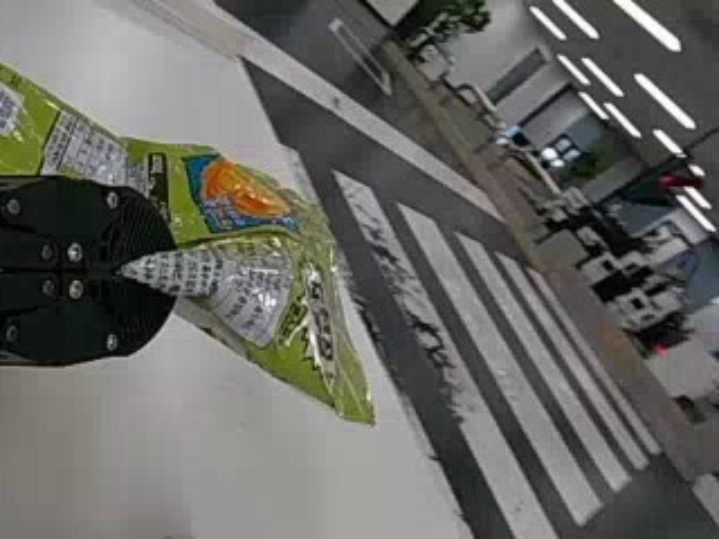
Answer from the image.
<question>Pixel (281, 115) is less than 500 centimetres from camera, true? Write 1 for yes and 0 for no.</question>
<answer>1</answer>
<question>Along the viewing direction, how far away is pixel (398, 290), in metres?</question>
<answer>2.659</answer>
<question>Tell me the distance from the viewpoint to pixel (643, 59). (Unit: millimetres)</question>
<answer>7298</answer>
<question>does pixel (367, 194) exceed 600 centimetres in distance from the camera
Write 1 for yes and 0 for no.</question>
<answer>0</answer>
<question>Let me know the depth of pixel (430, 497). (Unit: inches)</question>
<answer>18.0</answer>
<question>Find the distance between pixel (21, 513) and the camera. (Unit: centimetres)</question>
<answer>21.5</answer>
